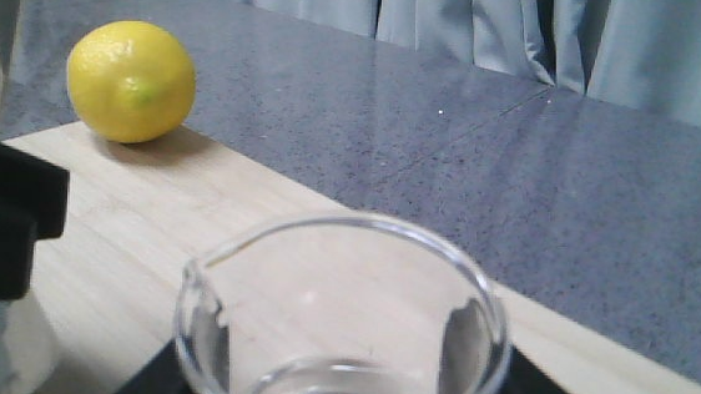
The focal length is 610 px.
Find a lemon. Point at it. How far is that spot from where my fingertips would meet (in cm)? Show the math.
Where the fingertips would meet: pixel (345, 354), depth ≈ 11.7 cm
Lemon: pixel (131, 76), depth ≈ 29.9 cm
Forward = object depth - fingertip depth = 29.9 - 11.7 = 18.2 cm
Right of the fingertips ≈ -10.3 cm
Down from the fingertips ≈ -8.6 cm
Distance = √(forward² + right² + down²) = √(18.2² + (-10.3)² + (-8.6)²) = 22.6 cm
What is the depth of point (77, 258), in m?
0.249
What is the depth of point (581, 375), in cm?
21.0
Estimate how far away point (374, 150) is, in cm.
40.3
